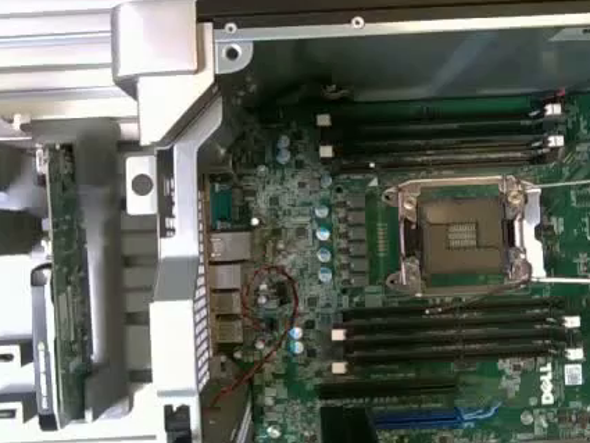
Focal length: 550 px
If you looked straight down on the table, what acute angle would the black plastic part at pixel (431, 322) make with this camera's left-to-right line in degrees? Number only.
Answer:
3
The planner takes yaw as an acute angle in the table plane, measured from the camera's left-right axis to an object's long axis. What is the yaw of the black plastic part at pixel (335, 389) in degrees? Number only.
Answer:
2
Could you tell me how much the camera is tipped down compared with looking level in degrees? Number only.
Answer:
87
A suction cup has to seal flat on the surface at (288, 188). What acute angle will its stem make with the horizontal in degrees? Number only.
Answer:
89
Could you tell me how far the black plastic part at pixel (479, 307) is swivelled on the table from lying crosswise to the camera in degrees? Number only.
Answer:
3
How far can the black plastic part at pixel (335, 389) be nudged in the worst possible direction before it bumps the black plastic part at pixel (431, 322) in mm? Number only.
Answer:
29
